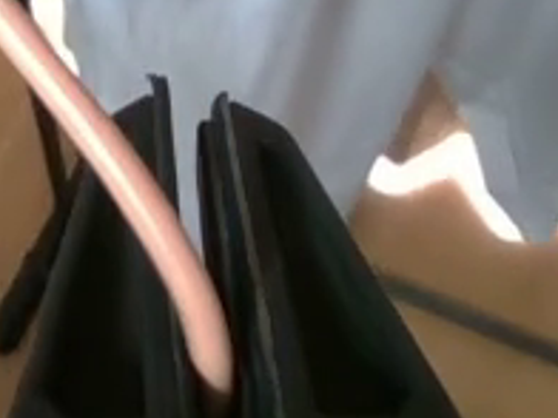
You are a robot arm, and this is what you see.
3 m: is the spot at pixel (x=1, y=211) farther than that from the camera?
no

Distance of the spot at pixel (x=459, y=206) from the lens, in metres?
The spot at pixel (x=459, y=206) sits about 1.266 m away.

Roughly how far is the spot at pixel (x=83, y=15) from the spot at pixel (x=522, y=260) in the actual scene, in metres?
Estimated: 0.883 m.

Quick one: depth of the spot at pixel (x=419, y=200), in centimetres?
About 126.3 cm.

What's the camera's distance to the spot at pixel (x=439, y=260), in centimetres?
The camera is 124.0 cm from the spot at pixel (x=439, y=260).

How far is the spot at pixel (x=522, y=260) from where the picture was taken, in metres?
1.252 m, roughly.

